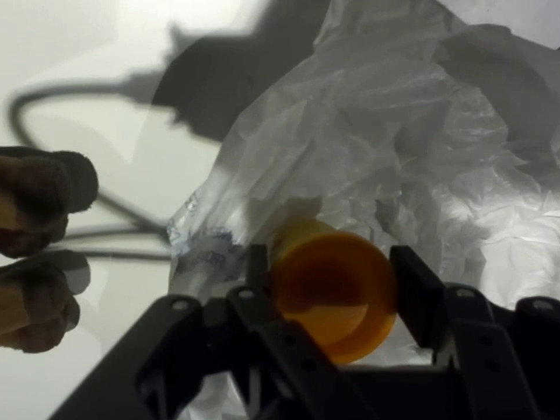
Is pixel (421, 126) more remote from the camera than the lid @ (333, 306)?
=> Yep
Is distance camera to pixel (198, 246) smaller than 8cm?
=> Nope
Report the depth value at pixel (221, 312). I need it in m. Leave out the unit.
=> 0.122
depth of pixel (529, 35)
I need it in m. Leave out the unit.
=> 0.199
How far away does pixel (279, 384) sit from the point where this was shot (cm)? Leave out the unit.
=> 8.6
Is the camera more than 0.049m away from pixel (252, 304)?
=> Yep
